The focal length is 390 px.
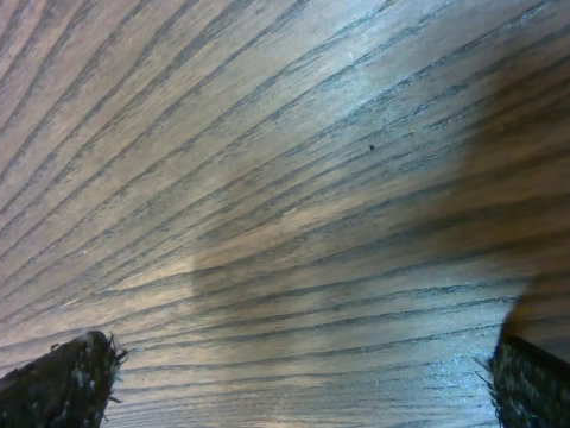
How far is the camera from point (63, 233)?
0.15 metres

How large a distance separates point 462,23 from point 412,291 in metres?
0.06

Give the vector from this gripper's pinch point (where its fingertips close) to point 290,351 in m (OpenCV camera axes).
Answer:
(-0.004, 0.010, 0.029)

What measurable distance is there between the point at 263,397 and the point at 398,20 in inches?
4.90

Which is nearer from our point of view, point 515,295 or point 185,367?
point 515,295

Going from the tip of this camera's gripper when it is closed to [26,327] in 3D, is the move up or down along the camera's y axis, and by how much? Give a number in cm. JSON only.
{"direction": "down", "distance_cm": 1.9}

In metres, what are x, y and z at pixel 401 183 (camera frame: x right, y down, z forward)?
(0.028, -0.007, 0.090)

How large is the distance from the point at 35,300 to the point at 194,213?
0.11 m

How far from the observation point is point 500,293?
0.09m

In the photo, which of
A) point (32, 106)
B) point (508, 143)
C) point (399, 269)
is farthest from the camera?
point (32, 106)

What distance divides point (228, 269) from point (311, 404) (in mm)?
54

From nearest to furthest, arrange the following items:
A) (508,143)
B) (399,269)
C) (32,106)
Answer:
(508,143), (399,269), (32,106)

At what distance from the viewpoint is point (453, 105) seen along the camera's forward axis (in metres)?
0.08

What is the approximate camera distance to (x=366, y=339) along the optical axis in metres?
0.11

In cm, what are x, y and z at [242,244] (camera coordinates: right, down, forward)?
(-1.2, 0.9, 11.7)

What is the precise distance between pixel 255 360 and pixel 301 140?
7.8 centimetres

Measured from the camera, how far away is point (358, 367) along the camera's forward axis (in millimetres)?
115

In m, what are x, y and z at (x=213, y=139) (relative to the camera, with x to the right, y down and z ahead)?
(-0.020, -0.021, 0.109)

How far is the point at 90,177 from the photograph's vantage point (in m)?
0.14

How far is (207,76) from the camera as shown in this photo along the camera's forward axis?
0.10m

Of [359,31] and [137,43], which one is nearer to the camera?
[359,31]

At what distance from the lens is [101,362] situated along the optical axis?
0.299 feet

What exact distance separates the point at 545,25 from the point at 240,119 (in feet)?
0.23

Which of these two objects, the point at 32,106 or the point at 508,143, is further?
the point at 32,106

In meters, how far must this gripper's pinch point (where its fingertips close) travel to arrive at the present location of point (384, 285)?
0.03

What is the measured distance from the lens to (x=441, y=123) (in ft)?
0.27

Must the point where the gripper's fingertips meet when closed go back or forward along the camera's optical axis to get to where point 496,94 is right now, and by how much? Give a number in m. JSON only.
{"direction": "back", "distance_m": 0.019}
